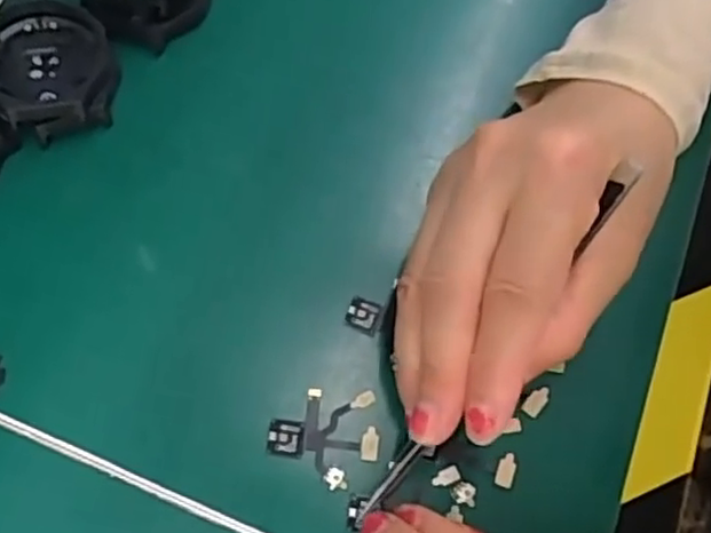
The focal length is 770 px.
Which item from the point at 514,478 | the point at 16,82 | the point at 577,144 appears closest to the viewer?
the point at 577,144

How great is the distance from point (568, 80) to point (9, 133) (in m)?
0.198

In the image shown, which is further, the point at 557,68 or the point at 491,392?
the point at 557,68

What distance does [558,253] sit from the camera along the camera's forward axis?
210 mm

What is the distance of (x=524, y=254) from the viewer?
210mm

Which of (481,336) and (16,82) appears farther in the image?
(16,82)

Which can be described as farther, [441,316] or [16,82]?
[16,82]

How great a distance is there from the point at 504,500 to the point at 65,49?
8.87 inches

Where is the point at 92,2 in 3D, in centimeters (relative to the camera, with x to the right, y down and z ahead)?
(-10.2, -10.2, 29.3)

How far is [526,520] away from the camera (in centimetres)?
24.4

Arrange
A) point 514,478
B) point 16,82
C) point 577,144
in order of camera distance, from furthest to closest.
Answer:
1. point 16,82
2. point 514,478
3. point 577,144

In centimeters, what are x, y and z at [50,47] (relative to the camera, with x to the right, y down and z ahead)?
(-11.5, -8.3, 28.5)

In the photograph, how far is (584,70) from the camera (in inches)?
10.54

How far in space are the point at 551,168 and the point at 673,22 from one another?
0.094m

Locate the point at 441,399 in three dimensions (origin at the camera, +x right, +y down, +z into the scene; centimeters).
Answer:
(2.4, 3.8, 22.0)

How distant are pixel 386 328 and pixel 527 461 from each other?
6.3 cm

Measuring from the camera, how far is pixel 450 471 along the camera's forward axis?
246 millimetres

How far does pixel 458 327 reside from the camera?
216mm

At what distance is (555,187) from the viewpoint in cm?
20.9

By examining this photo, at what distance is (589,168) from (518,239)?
0.027 meters

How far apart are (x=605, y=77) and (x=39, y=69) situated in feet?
0.665

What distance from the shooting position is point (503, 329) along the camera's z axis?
212 millimetres

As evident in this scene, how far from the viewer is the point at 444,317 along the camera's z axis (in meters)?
0.217
